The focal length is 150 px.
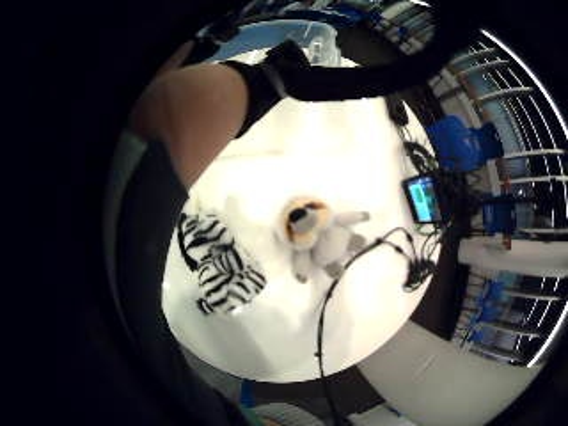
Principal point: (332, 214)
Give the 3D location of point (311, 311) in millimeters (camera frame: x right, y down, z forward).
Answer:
(-43, 193, 247)

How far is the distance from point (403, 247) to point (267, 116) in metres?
0.44

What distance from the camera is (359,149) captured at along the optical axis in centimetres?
30.8

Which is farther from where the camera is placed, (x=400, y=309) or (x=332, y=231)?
(x=400, y=309)

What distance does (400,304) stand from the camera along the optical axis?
0.33 metres

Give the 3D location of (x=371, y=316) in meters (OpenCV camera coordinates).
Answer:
(0.096, 0.253, 0.295)

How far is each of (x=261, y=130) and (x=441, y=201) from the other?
1.340 ft

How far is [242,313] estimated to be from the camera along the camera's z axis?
0.20 m

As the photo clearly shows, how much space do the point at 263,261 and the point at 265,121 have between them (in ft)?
0.89

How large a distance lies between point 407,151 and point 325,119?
8.99 inches

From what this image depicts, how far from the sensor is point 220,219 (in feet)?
0.66

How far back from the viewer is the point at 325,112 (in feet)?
0.93

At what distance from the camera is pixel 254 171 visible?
0.747 feet

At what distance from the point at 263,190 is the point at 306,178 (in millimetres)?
81

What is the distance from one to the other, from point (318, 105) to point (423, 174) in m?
0.29

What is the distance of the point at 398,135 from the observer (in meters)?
0.36

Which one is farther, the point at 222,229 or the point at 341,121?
the point at 341,121

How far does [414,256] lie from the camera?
35.1 centimetres

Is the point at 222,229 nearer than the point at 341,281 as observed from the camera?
Yes

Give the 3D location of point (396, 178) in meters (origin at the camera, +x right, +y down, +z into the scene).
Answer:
(0.163, -0.094, 0.344)

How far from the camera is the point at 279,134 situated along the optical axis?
0.25 meters
